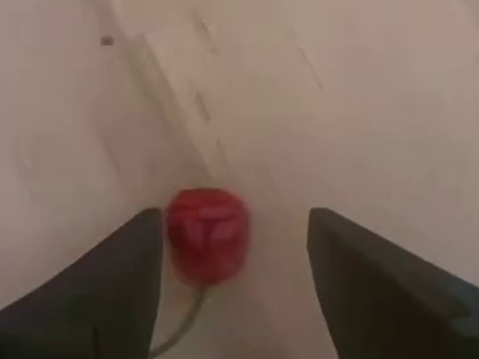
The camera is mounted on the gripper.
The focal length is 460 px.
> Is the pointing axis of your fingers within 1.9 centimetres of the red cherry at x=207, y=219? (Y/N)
Y
